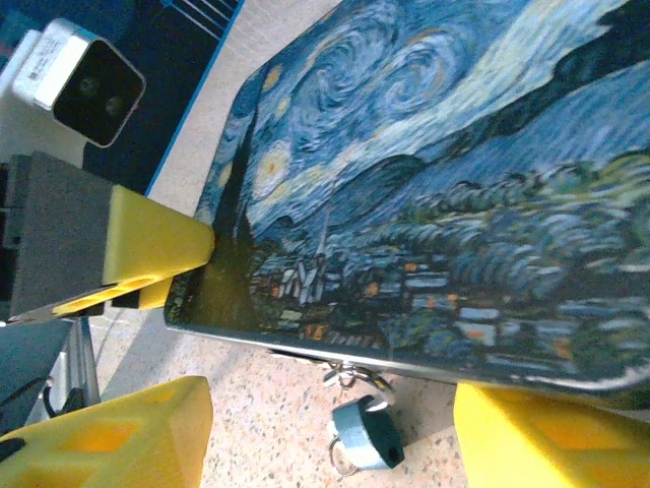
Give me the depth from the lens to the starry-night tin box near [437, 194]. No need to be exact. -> 8 cm
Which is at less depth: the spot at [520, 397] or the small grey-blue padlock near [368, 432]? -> The spot at [520, 397]
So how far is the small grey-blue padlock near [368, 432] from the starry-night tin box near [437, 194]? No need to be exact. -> 10 cm
